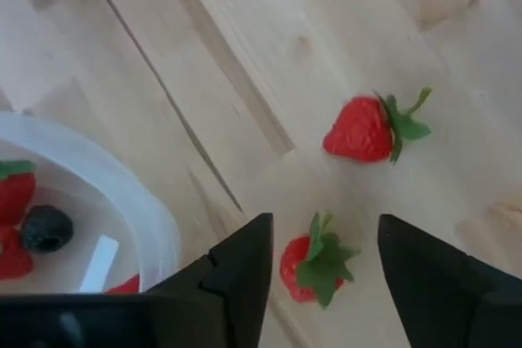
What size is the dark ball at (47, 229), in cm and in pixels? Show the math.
Physical size ≈ 2.5 cm
Edges: (47, 205), (47, 253)
Size in pixels = 253 − 205 = 48 px
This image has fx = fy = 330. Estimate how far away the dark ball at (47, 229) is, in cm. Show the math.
Distance from the camera = focal length × physical size ÷ size in pixels = 330 × 2.5 ÷ 48 = 17.2 cm
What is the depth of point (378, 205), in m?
0.170
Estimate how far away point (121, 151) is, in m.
0.187
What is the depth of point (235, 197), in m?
0.178
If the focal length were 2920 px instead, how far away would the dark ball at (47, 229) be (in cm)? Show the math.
Distance from the camera = focal length × physical size ÷ size in pixels = 2920 × 2.5 ÷ 48 = 152.1 cm
